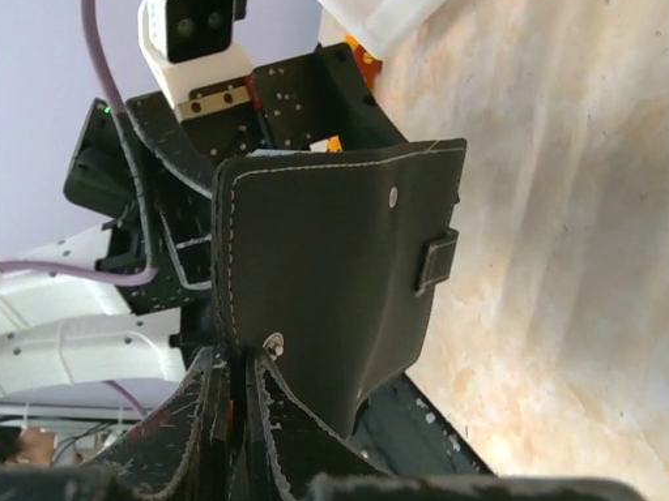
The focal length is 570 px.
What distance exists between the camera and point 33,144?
0.707m

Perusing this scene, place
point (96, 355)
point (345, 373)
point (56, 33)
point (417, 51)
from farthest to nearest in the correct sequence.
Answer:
point (56, 33), point (96, 355), point (417, 51), point (345, 373)

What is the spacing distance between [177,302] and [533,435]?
26.7 centimetres

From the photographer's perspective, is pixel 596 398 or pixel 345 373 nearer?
pixel 345 373

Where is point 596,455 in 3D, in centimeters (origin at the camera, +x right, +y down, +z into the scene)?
(10.4, 8.3, 23.9)

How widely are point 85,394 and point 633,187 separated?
772 millimetres

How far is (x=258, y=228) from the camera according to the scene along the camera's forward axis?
131mm

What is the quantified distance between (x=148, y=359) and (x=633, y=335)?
380 millimetres

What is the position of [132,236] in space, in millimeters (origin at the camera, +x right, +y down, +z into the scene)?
(-150, -10, 406)

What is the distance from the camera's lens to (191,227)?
284 mm

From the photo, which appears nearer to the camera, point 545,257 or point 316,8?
point 545,257

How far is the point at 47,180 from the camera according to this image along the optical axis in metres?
0.721

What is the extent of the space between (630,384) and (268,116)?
0.705 ft

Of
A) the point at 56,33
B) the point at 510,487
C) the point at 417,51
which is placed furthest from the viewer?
the point at 56,33

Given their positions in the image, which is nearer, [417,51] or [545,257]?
[545,257]

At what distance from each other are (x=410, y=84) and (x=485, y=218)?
0.158m

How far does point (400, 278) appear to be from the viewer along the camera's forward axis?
18.9 centimetres

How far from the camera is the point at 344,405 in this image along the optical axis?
0.176m

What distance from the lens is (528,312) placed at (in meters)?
0.289

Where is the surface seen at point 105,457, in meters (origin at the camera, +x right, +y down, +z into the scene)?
(-0.031, 0.028, 0.072)

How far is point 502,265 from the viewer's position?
0.313m

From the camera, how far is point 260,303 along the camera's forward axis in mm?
137

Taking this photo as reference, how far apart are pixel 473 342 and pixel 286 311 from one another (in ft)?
0.697
